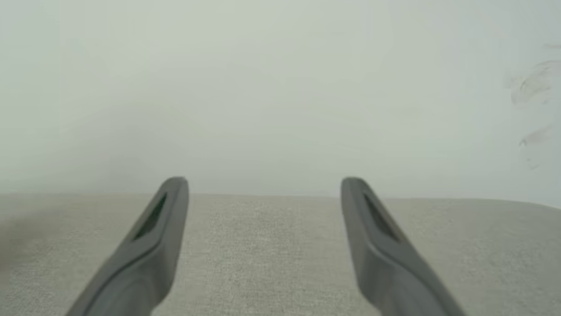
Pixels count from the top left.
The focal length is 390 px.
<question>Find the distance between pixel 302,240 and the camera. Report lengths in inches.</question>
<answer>Roughly 16.3 in</answer>
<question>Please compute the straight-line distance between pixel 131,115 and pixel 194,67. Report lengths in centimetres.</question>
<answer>Roughly 15.2 cm</answer>
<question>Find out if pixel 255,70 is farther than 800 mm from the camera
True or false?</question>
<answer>False</answer>
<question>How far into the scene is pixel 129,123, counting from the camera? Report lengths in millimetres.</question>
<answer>Roughly 680 mm</answer>
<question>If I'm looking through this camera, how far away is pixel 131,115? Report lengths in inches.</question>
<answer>Roughly 26.5 in</answer>
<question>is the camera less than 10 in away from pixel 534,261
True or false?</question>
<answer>False</answer>
